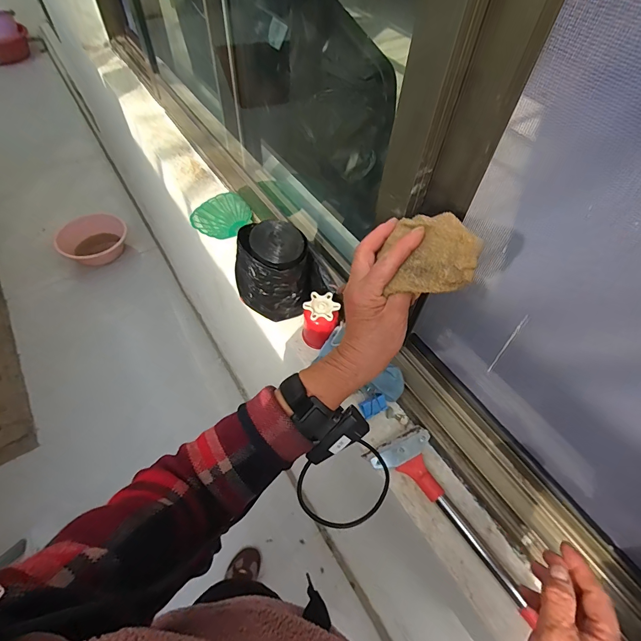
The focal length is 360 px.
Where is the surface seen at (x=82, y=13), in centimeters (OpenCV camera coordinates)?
(-72.6, -93.7, 110.2)

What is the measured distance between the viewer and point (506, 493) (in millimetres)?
473

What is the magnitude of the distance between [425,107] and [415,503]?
17.87 inches

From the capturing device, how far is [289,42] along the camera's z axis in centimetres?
179.7

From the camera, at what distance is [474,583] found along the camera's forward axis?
42.7 cm

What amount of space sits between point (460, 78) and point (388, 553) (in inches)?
43.30

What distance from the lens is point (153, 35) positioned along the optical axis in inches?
34.43

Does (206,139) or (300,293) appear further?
(206,139)

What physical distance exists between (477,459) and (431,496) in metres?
0.086

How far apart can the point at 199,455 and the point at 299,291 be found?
32.8 centimetres

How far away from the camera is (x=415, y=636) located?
0.867 meters

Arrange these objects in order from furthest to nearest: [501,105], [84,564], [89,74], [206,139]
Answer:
[89,74] → [206,139] → [501,105] → [84,564]

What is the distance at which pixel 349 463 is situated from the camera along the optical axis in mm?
1042

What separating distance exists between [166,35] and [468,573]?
1234mm

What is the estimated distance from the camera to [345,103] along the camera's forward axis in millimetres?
1407

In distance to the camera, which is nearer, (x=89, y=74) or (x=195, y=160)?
(x=195, y=160)

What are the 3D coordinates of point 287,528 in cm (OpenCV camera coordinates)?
(-10.0, 63.8, 110.7)

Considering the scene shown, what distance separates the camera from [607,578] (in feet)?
1.356

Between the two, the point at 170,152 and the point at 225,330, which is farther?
the point at 225,330

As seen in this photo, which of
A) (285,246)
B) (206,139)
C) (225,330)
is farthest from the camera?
(225,330)

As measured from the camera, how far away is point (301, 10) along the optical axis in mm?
1552

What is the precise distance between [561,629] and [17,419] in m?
1.592

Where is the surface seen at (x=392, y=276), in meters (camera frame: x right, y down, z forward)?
(0.064, -0.039, 0.318)
